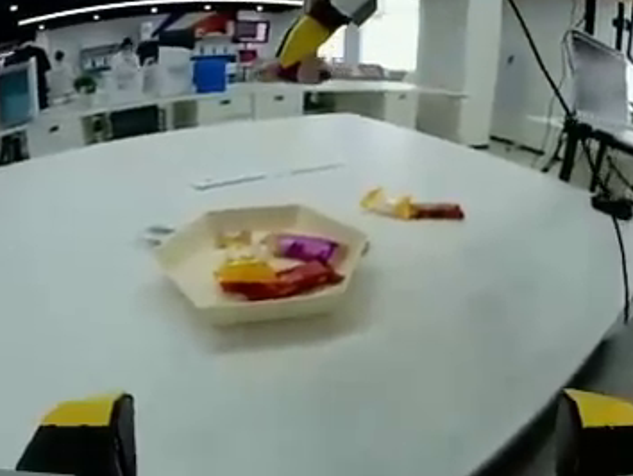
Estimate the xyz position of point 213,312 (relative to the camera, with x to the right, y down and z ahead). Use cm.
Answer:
(-8.2, 5.8, 28.8)

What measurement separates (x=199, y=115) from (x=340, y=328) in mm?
2354

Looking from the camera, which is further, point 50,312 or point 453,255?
point 453,255

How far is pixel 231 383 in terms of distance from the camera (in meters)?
0.25

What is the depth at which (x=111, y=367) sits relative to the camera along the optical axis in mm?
252

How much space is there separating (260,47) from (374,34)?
1.86 meters

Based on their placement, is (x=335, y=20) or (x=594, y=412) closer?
(x=594, y=412)

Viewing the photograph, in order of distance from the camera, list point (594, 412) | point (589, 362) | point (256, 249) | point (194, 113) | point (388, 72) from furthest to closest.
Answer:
point (388, 72)
point (194, 113)
point (256, 249)
point (589, 362)
point (594, 412)

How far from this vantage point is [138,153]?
0.86 meters

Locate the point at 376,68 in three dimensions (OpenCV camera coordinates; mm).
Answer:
(789, -2309, 4765)

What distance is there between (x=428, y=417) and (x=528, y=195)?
1.828 feet

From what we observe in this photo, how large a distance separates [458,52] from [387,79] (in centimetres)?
128.7

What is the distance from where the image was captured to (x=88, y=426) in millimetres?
80

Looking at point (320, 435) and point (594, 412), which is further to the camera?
point (320, 435)

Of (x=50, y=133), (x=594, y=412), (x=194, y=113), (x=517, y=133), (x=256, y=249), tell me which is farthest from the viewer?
(x=517, y=133)

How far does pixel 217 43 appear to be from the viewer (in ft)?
18.58

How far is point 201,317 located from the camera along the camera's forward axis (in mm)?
316

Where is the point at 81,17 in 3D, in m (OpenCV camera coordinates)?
(-4.313, -3.902, 4.954)

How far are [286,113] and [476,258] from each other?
2408 millimetres

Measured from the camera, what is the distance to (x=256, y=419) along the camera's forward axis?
0.22m

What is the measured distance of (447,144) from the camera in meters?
0.99

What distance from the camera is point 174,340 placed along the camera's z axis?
28.6 cm

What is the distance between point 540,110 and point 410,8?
8.116 ft
